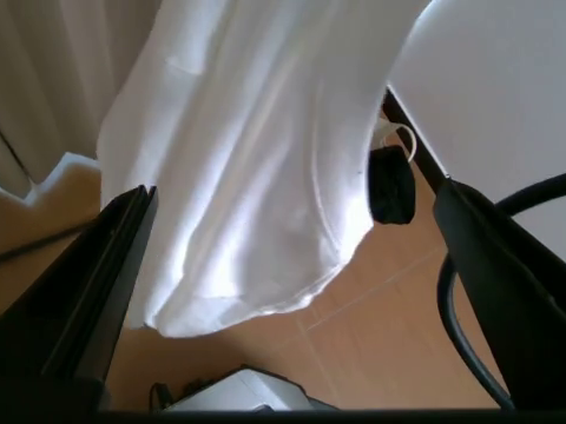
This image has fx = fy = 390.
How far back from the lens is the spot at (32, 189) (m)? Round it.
1.17 m.
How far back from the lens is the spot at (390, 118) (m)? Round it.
1.79 m.
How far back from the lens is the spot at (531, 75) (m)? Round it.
1.25 m.
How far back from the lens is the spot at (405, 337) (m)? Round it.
1.41 m.
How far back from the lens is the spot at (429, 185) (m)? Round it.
1.73 m.
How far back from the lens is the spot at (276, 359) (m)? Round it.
1.23 m.
